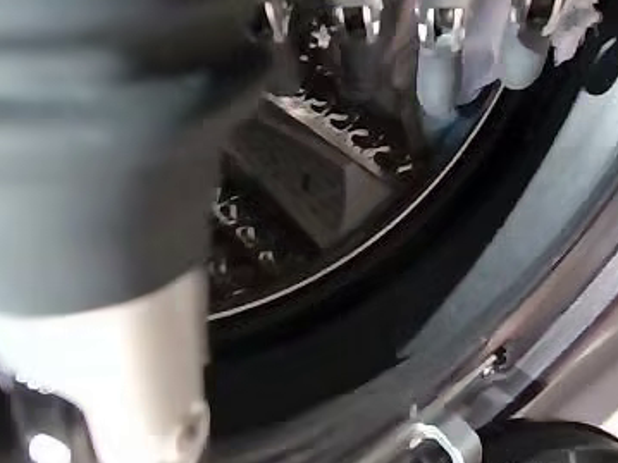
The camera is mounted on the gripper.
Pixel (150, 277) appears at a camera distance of 7 cm.
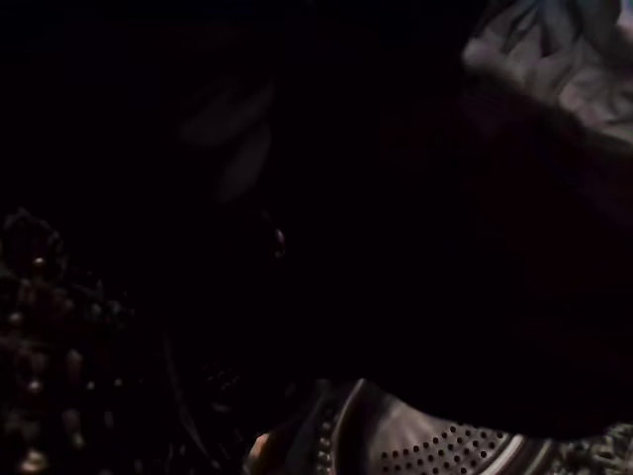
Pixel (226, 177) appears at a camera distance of 8 cm.
